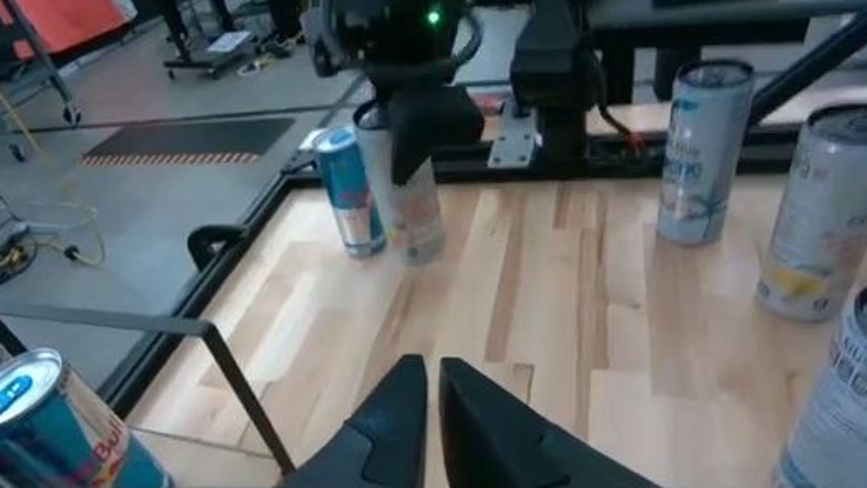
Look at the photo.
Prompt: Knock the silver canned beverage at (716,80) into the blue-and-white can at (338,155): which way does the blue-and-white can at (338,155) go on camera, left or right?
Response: left

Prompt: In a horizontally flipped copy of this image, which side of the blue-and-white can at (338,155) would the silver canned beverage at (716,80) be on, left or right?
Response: left

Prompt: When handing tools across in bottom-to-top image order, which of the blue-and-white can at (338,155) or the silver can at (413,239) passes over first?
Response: the silver can

